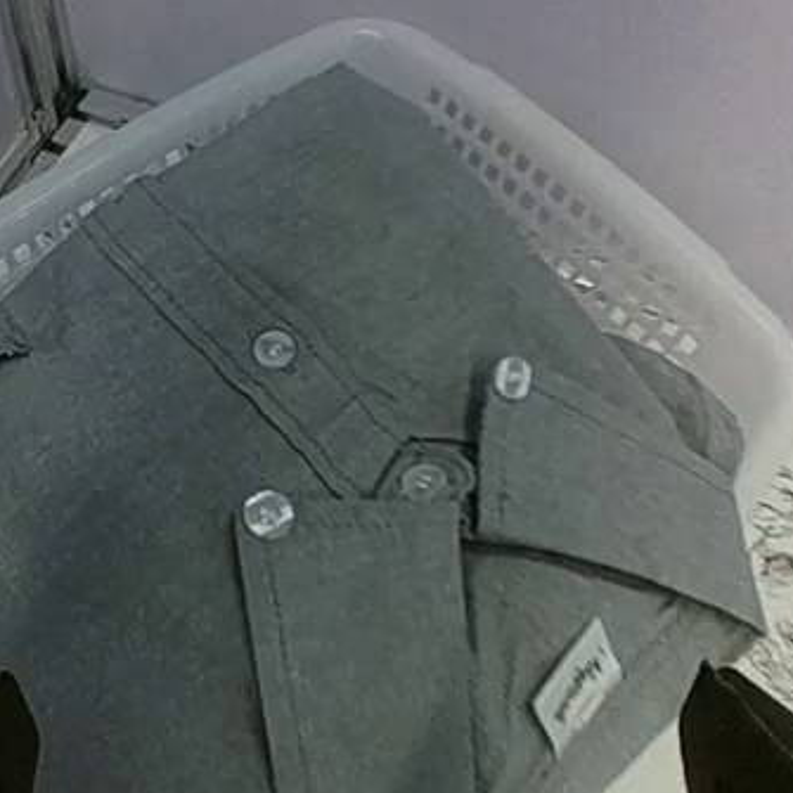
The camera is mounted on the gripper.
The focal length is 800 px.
1. If this photo were placed immediately to the right of another photo, would the small button at (266, 512) be closer to the join than to this photo's outer edge?
yes
2. Splitting the photo down the middle, which half would be safe to throw away if the small button at (266, 512) is needed, right or left?
right
